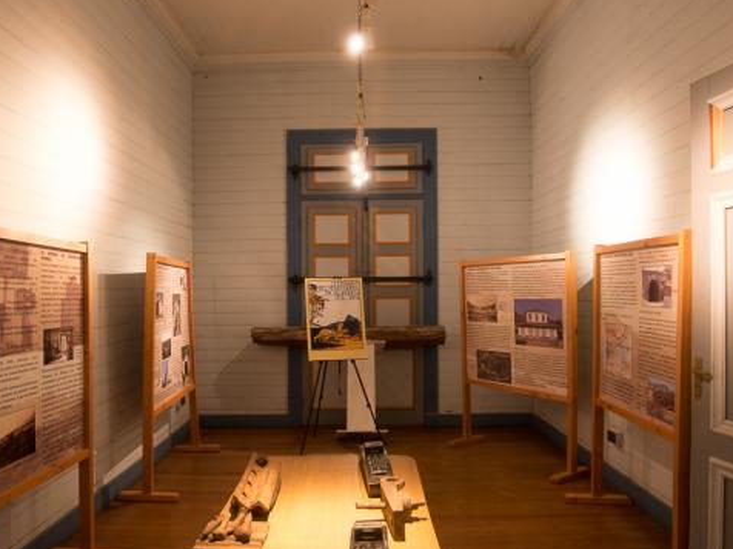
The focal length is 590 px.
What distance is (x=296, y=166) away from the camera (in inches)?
244

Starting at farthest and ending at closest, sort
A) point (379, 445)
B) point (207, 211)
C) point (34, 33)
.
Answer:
point (207, 211), point (34, 33), point (379, 445)

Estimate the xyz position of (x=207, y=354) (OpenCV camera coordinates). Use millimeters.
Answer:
(-1680, 843, 6145)

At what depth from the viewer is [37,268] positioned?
2.68 m

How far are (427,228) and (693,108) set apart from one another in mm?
3393

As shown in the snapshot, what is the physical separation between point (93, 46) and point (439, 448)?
4237 millimetres

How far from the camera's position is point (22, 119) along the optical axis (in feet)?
9.96

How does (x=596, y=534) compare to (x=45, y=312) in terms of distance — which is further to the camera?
(x=596, y=534)

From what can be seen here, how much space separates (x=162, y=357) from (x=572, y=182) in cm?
367

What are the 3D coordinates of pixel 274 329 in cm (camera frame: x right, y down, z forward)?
(-92, 56, 589)

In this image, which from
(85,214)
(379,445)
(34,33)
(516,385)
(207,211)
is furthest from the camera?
(207,211)

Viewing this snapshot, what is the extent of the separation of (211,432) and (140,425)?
1392 mm

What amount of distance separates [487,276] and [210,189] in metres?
3.01

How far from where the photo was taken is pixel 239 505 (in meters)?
2.01

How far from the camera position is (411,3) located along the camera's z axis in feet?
17.0

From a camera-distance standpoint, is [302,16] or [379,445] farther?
[302,16]

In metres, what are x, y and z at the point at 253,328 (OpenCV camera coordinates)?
(-1.17, 0.55, 6.02)

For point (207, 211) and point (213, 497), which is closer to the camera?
point (213, 497)

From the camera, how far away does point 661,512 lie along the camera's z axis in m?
3.67

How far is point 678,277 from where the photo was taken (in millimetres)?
3128

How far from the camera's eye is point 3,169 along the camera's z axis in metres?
2.86

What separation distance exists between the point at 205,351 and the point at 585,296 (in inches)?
148

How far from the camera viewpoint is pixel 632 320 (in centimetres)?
366
